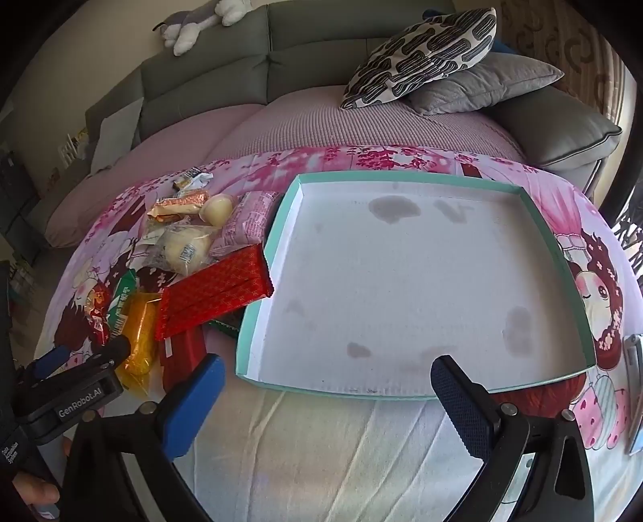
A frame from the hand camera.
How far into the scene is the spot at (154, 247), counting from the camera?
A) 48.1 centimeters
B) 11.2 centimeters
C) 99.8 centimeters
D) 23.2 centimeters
D
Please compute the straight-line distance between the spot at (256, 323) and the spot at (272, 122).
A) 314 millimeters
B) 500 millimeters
B
